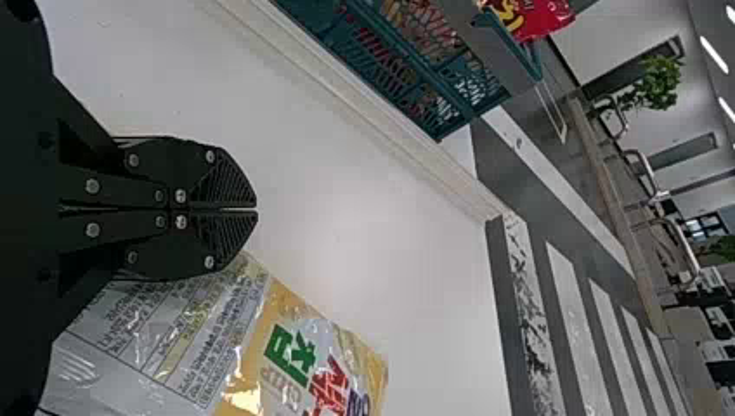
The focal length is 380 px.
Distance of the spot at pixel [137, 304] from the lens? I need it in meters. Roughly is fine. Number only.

0.19

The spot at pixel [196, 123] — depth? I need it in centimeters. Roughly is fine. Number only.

26

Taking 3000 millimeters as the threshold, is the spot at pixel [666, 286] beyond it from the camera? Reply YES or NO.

YES

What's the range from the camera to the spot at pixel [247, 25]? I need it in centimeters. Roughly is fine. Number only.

33

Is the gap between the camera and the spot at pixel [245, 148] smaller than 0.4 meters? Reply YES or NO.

YES

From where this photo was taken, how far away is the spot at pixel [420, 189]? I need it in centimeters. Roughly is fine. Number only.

45

